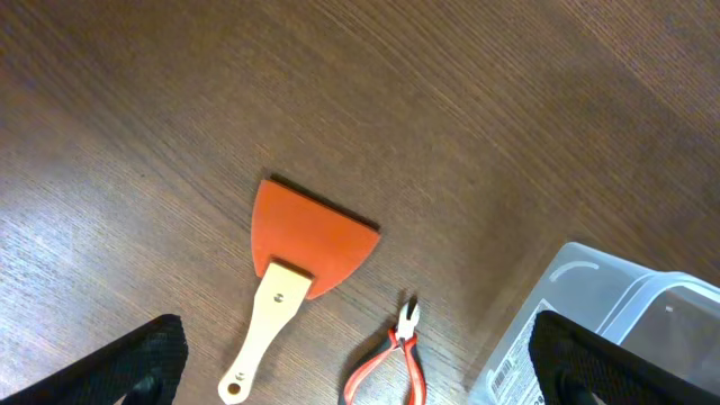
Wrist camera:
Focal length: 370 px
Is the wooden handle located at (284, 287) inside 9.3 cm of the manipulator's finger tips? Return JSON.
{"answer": false}

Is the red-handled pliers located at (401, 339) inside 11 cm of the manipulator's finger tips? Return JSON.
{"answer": false}

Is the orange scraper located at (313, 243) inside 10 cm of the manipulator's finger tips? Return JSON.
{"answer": false}

